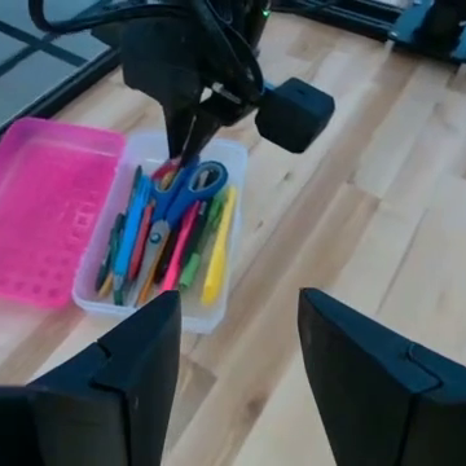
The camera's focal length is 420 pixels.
(1) How far sideways must you move the gripper to be aligned with the pink lid in inches? A rough figure will do.
Solution: left: 8
(2) Work out how far the gripper fingertips are from the pink pencil. (in inches) A rough figure will do. Number only.
Solution: 11
(3) How far forward until the jaws are level with the pink lid in inches? A rough figure will do. Number only.
Solution: 12
